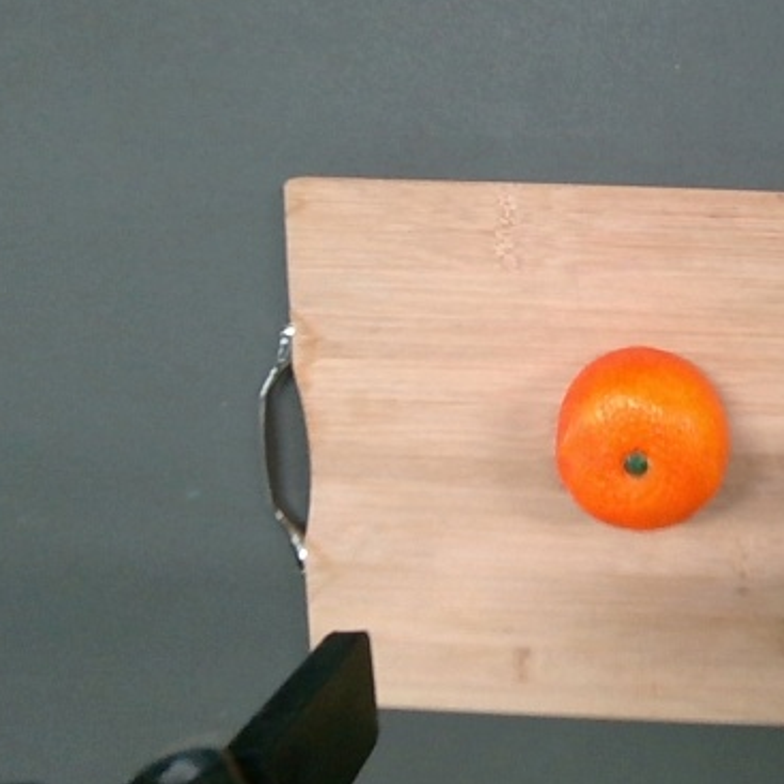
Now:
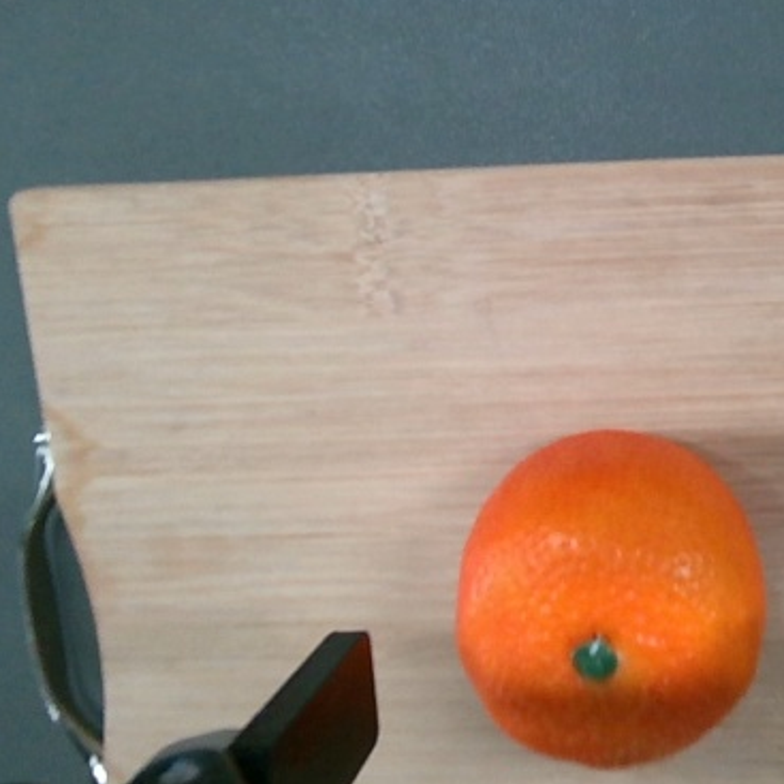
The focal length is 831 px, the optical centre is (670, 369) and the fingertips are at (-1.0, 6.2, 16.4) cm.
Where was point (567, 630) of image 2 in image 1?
[622, 447]
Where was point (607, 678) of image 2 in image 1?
[641, 474]
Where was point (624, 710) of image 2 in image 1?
[649, 493]
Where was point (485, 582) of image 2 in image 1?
[577, 421]
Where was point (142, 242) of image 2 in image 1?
[363, 215]
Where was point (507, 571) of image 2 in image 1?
[590, 415]
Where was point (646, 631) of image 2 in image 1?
[664, 450]
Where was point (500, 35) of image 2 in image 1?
[590, 102]
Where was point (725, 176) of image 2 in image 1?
[722, 201]
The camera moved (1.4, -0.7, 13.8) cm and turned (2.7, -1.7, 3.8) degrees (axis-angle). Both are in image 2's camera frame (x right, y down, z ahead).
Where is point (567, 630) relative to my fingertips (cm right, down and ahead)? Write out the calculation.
Match in image 1: (622, 447)
Lens distortion: small
With the camera's turn undone = (622, 447) rotated by (-2.7, 1.7, -3.8) degrees = (653, 489)
Parallax in y = 489 - 630 = -141 px
Pixels from centre = 489 - 369 = 120 px
Depth = (focal length * move down - pixels from centre * move ahead) / parallax = (831 * (-0.7) - 120 * 13.8) / (-141) = (-581.7 - 1656) / (-141) = -2237.7 / (-141) = 15.9 cm
Right of the camera = (x - centre x) * depth / focal length = (567 - 670) * 15.9 / 831 = -2.0 cm
Down from the camera = (y - centre y) * depth / focal length = (630 - 369) * 15.9 / 831 = 5.0 cm
Offset = (right, down, depth) - fingertips = (-2.0, 5.0, 15.9) - (-1.0, 6.2, 16.4) = (-1.0, -1.2, -0.5) cm
Between the fingers? maybe
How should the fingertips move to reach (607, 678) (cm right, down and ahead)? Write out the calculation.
Match in image 1: (641, 474)
Lens distortion: small
With the camera's turn undone = (641, 474) rotated by (-2.7, 1.7, -3.8) degrees = (674, 515)
Parallax in y = 515 - 678 = -163 px
Pixels from centre = 515 - 369 = 146 px
Depth = (focal length * move down - pixels from centre * move ahead) / parallax = (831 * (-0.7) - 146 * 13.8) / (-163) = (-581.7 - 2014.8) / (-163) = -2596.5 / (-163) = 15.9 cm
Right of the camera = (x - centre x) * depth / focal length = (607 - 670) * 15.9 / 831 = -1.2 cm
Down from the camera = (y - centre y) * depth / focal length = (678 - 369) * 15.9 / 831 = 5.9 cm
Offset = (right, down, depth) - fingertips = (-1.2, 5.9, 15.9) - (-1.0, 6.2, 16.4) = (-0.2, -0.3, -0.5) cm
Between the fingers? yes
